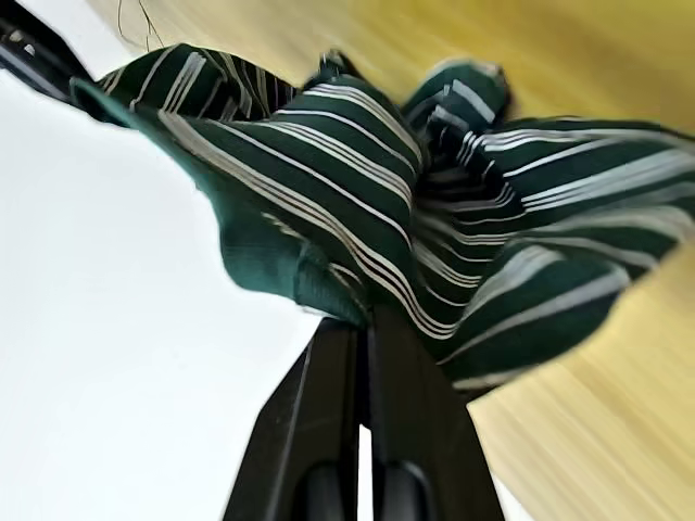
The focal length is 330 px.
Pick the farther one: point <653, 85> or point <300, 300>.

point <653, 85>

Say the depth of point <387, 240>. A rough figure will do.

12 cm

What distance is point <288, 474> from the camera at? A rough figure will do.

5 cm

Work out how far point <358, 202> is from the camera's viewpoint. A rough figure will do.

13 cm

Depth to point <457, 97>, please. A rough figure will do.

22 cm

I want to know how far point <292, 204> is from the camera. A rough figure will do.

11 cm

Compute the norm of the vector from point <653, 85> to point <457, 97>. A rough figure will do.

10 cm

